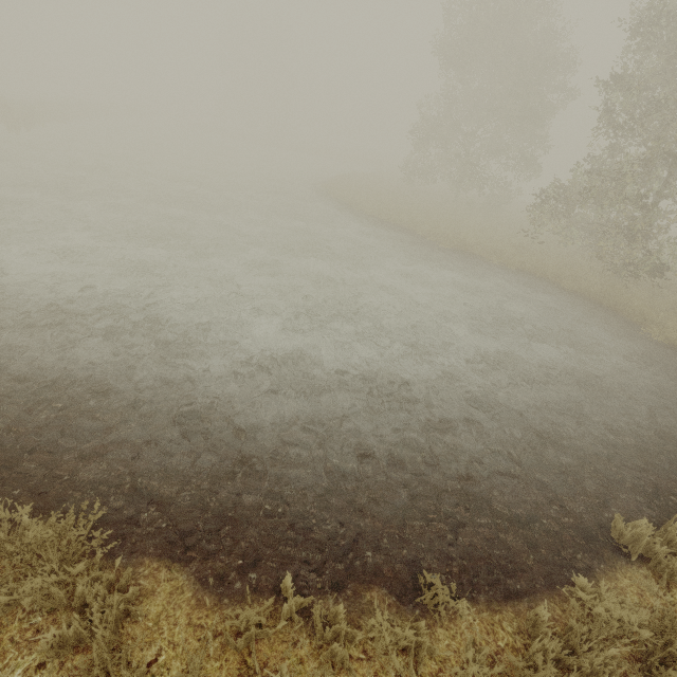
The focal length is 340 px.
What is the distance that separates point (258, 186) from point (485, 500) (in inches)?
867

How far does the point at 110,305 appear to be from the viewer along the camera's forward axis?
731cm

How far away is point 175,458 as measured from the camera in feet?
14.5

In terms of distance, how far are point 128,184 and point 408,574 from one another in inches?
780

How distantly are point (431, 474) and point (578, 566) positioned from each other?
1904 mm

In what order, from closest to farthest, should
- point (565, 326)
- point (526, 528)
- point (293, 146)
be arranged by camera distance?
1. point (526, 528)
2. point (565, 326)
3. point (293, 146)

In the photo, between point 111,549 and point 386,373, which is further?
point 386,373

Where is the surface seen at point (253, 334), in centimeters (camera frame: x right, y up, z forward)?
(-183, 8, 726)

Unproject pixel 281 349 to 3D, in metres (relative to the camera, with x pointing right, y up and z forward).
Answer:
(-1.16, -0.23, 6.96)

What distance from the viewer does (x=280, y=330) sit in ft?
24.9

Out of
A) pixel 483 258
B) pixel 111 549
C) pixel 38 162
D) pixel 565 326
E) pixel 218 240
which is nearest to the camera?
pixel 111 549

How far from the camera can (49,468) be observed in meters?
4.01

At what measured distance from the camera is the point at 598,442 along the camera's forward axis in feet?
19.8

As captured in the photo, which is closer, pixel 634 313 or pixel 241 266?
pixel 241 266

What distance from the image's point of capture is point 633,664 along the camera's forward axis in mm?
3299

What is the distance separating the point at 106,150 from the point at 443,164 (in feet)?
81.3

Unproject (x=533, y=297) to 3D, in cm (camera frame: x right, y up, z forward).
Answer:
(699, 146, 1212)

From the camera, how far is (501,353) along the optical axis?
8289 mm

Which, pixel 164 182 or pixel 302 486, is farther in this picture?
pixel 164 182

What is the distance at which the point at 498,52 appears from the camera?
19.7 metres

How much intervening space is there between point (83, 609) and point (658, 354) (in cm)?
1331

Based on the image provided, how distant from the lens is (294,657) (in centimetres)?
294

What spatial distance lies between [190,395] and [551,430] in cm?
632
